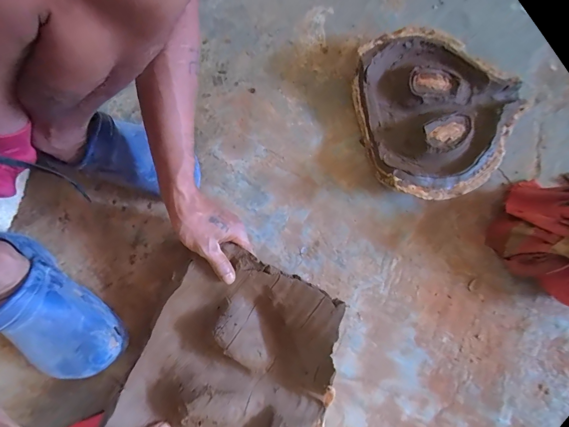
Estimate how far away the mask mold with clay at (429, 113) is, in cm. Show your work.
Endpoints: (353, 106), (528, 106)
True size ≈ 28.9 cm
Size in the image = 528 − 353 = 175 px
Focal length ≈ 290 px
Distance = focal length × true size ÷ size in the image = 290 × 28.9 ÷ 175 = 47.9 cm
